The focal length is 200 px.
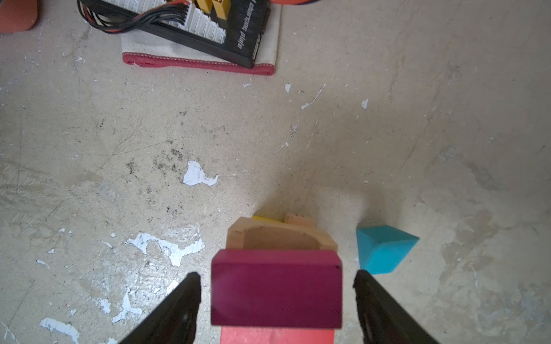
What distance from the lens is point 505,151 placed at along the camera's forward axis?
17.9 cm

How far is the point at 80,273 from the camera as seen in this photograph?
177 mm

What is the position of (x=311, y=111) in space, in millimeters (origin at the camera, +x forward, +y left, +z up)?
(179, -33, 51)

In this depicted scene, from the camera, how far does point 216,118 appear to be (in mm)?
178

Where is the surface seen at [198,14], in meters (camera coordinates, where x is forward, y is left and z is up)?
(0.152, 0.060, 0.113)

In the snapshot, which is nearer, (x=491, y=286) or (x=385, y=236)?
(x=385, y=236)

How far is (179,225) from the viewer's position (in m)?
0.177

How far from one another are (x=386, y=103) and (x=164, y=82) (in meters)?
0.202

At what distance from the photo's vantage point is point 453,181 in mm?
179

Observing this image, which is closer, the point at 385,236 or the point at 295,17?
the point at 385,236

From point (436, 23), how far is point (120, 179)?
31.7 centimetres

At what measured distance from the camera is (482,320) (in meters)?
0.178

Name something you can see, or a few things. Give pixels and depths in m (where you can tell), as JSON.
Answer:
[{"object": "magenta block", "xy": [277, 290], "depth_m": 0.089}, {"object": "red block", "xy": [277, 338]}, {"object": "teal wedge", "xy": [382, 249], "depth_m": 0.143}, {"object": "wood arch", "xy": [278, 239]}]

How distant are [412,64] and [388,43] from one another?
0.029 meters

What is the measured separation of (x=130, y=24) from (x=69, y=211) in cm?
16.0

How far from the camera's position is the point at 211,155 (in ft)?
0.584

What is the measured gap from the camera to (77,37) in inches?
7.04
